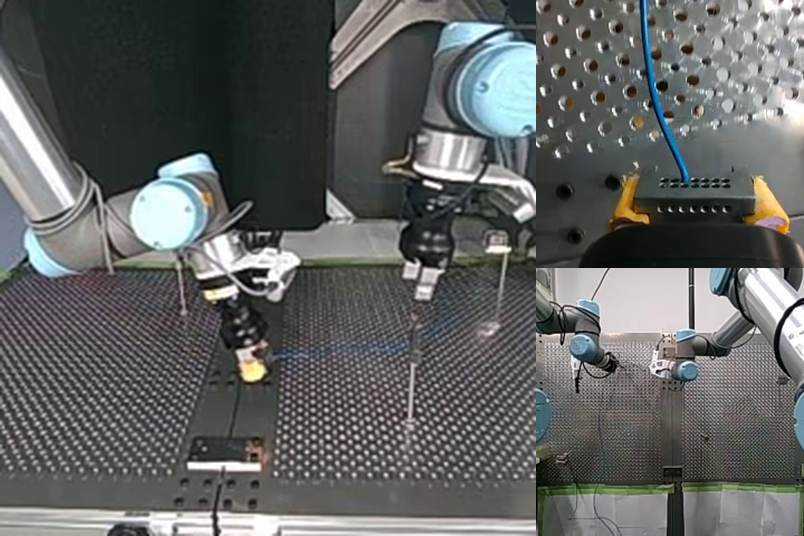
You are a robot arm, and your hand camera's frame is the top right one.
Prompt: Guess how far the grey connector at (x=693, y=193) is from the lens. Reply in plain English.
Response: The camera is 11.2 cm from the grey connector at (x=693, y=193).

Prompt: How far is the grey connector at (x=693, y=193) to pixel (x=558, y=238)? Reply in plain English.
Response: Around 14.3 cm, point to point.

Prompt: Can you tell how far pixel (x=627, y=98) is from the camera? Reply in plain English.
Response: It's about 21.3 cm away.

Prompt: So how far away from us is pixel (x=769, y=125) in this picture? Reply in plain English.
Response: Somewhere near 21.3 cm.

